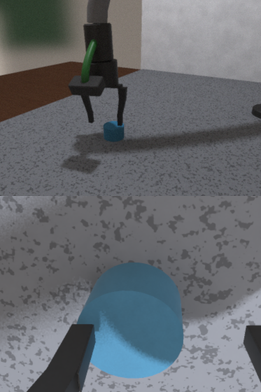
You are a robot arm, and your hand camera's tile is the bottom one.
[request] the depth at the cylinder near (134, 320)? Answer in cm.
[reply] About 12.3 cm.
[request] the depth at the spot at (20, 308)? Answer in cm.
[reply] About 16.3 cm.
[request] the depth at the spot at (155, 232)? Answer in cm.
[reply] About 13.3 cm.
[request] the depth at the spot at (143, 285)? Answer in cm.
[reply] About 12.2 cm.
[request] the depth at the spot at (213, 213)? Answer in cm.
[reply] About 12.6 cm.
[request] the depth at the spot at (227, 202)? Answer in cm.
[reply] About 12.2 cm.
